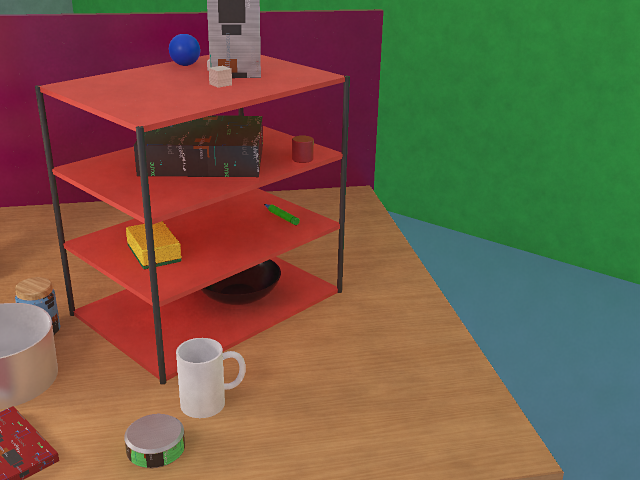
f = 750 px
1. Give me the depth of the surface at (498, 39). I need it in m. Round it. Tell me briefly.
The surface at (498, 39) sits about 3.0 m away.
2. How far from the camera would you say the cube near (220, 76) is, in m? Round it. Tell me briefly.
Roughly 1.2 m from the viewpoint.
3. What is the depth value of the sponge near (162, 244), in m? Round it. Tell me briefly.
The camera is 1.3 m from the sponge near (162, 244).
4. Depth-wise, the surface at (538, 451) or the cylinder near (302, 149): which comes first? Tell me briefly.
That would be the surface at (538, 451).
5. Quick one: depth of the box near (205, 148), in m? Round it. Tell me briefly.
1.2 m.
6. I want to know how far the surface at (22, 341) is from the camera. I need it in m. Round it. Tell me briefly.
Close to 1.3 m.
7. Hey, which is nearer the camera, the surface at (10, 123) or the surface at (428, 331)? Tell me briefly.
Pretty sure it's the surface at (428, 331).
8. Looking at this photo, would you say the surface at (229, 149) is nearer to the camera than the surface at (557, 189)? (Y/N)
Y
